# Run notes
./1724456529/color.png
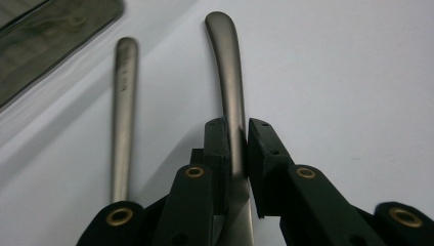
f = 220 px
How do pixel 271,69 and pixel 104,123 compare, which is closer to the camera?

pixel 104,123

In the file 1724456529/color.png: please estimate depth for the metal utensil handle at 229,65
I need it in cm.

11.9

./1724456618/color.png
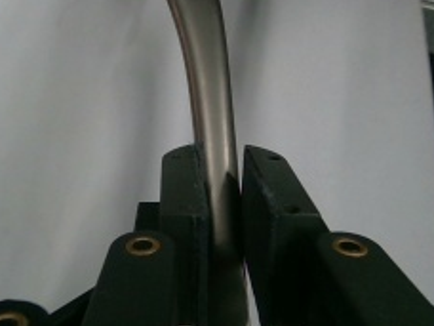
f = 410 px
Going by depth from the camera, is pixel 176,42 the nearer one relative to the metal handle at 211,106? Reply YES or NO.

NO

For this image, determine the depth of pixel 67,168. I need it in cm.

16.4

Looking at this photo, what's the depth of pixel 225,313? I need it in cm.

8.9

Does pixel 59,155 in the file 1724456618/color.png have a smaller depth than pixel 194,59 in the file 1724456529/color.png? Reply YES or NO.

NO

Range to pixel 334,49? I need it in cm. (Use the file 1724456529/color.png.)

15.0

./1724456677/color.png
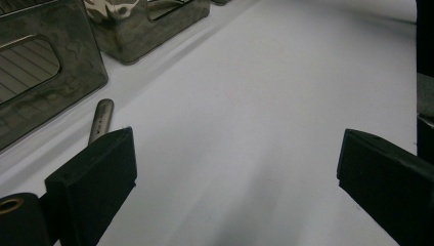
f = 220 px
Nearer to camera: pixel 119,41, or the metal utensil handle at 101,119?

metal utensil handle at 101,119

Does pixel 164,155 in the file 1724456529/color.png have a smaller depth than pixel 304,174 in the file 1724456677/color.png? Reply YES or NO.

YES

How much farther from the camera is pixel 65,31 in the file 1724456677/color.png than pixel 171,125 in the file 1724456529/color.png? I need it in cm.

3.2

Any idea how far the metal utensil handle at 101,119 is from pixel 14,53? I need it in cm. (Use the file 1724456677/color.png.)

12.0

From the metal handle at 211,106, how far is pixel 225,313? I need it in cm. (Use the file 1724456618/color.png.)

4.9

